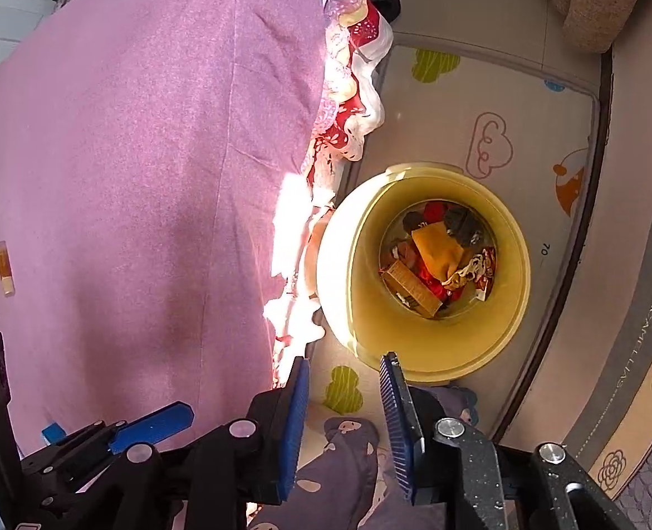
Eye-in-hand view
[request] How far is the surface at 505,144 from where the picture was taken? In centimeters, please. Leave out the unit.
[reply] 59
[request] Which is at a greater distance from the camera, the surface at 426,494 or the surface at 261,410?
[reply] surface at 261,410
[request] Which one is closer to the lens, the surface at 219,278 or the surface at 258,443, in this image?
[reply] surface at 258,443
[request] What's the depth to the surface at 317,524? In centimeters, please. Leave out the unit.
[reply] 45
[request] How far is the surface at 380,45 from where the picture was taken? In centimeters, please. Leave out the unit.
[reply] 50
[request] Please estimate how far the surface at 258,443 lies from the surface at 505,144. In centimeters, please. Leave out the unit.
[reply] 70
